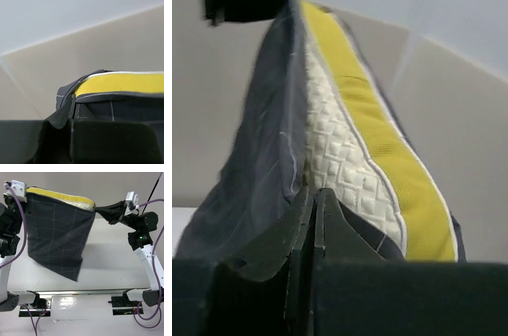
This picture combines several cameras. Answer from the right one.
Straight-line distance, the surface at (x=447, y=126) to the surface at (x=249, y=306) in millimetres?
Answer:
782
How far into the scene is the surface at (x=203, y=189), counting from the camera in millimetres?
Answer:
926
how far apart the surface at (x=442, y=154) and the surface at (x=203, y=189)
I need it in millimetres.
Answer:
591
